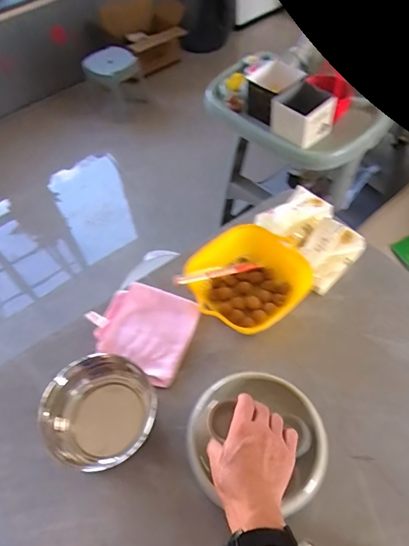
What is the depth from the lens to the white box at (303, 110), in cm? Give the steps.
Edge pixels: (274, 98), (331, 130)
Real span across the view ~ 16.6 cm
Span in the image = sqrt((331 - 274)**2 + (130 - 98)**2) = 65 px
Focal length ~ 400 px
Distance from the camera = focal length * real span / span in the image = 400 * 16.6 / 65 = 102.2 cm
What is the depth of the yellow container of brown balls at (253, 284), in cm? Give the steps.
Edge pixels: (205, 315), (285, 242)
Real span across the view ~ 19.7 cm
Span in the image = sqrt((285 - 205)**2 + (315 - 242)**2) = 108 px
Distance from the camera = focal length * real span / span in the image = 400 * 19.7 / 108 = 73.0 cm
